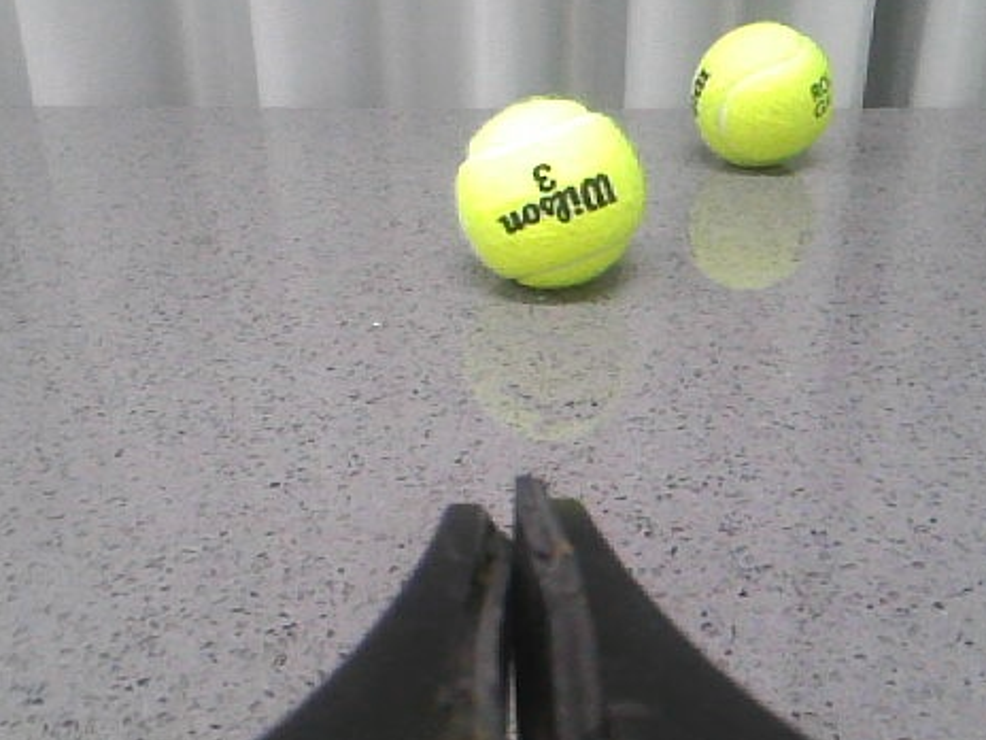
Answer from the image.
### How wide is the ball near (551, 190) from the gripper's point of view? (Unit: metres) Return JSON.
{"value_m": 0.064}

